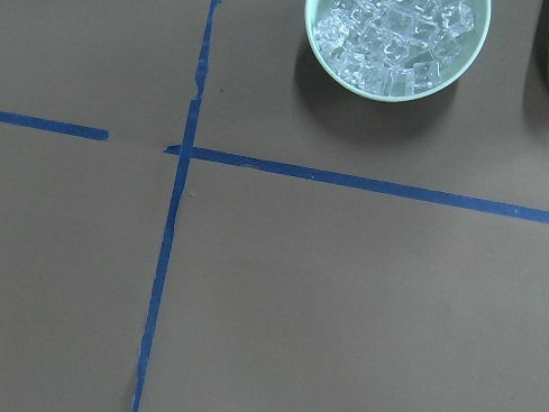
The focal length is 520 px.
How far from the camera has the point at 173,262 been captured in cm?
45.4

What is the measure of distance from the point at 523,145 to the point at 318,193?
173mm

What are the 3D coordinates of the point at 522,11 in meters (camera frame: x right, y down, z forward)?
(0.205, -0.160, 0.425)

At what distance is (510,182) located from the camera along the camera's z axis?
42.1 cm

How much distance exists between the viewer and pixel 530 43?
0.424m

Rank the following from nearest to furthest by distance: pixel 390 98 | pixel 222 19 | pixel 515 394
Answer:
pixel 390 98
pixel 515 394
pixel 222 19

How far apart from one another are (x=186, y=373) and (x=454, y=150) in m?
0.295

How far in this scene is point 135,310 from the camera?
456 millimetres

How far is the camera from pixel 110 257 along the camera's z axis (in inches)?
18.16

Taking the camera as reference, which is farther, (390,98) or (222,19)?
(222,19)

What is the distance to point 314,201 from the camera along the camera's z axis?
17.35 inches

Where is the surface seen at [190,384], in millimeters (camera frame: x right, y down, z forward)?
(-73, 154, 447)

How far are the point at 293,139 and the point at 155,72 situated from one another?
0.448 feet

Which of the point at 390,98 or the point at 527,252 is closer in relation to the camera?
the point at 390,98

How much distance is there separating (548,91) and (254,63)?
0.245m

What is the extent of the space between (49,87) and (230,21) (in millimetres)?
173

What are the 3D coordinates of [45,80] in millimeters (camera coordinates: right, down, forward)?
(-206, -113, 475)

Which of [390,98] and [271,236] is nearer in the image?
[390,98]

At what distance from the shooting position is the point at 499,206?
0.421 metres

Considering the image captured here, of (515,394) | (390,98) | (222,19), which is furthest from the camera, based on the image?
(222,19)

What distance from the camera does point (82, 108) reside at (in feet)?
1.542

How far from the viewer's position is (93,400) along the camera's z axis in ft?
1.502

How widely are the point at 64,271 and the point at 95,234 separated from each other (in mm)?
44
